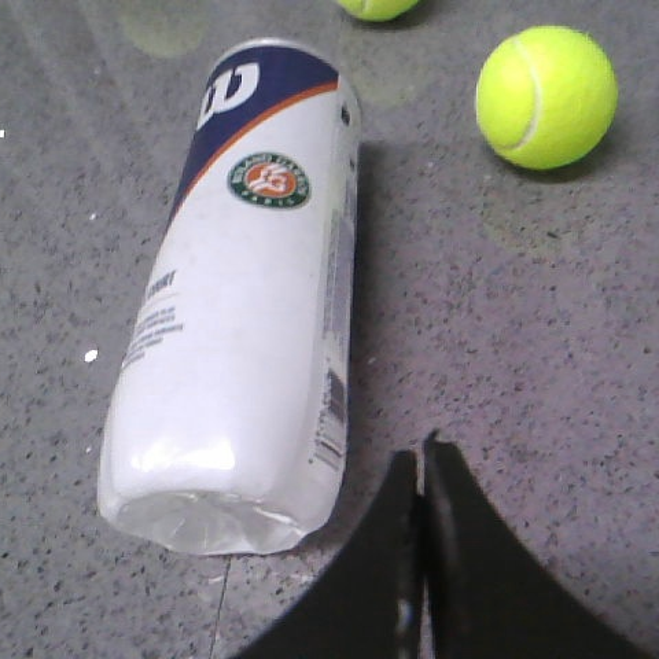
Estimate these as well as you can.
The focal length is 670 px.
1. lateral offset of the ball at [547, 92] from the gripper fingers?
Right 5.6 centimeters
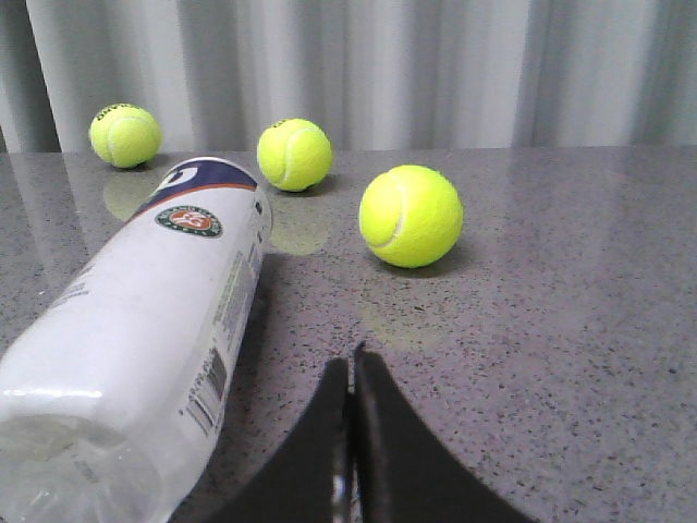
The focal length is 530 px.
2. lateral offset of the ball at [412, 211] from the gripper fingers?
Right 3.7 centimeters
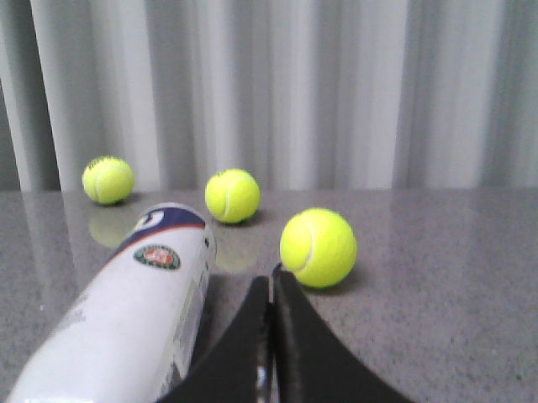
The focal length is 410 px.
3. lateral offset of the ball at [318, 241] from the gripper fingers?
Right 3.9 centimeters
